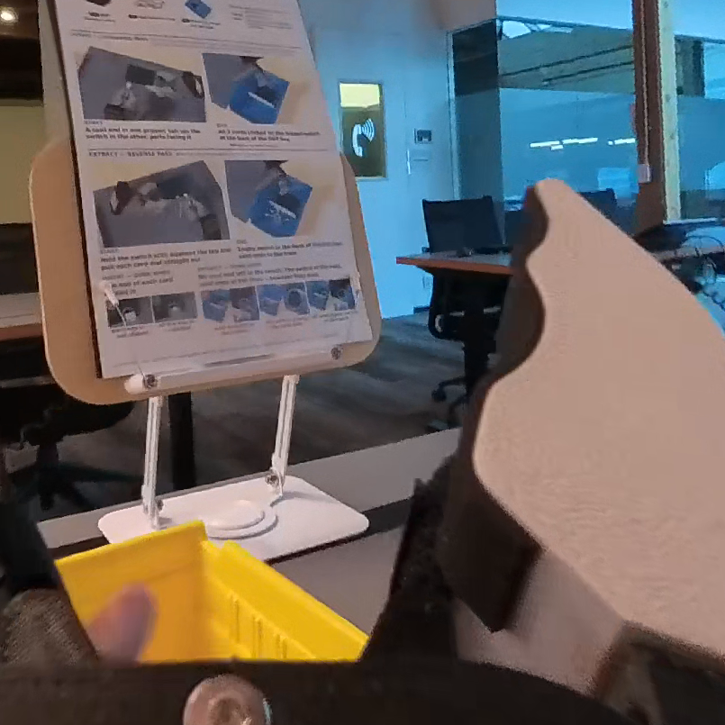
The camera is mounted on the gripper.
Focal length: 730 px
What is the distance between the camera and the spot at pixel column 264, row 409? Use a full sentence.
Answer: From where the picture was taken, the spot at pixel column 264, row 409 is about 3671 millimetres away.
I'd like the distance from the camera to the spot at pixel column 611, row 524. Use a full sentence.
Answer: The camera depth at the spot at pixel column 611, row 524 is 76 millimetres.
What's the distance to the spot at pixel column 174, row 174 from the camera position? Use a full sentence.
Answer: From where the picture was taken, the spot at pixel column 174, row 174 is about 632 millimetres away.
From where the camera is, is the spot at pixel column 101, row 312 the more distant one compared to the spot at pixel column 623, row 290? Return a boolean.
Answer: True
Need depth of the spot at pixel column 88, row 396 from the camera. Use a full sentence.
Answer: The estimated depth of the spot at pixel column 88, row 396 from the camera is 583 millimetres.
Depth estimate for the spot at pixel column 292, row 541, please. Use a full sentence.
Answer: The estimated depth of the spot at pixel column 292, row 541 from the camera is 683 millimetres.
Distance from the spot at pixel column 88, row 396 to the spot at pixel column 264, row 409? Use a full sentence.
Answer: The 3D distance between the spot at pixel column 264, row 409 and the spot at pixel column 88, row 396 comes to 3108 millimetres.
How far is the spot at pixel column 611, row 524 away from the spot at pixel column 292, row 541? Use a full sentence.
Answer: The direct distance between the spot at pixel column 611, row 524 and the spot at pixel column 292, row 541 works out to 629 millimetres.
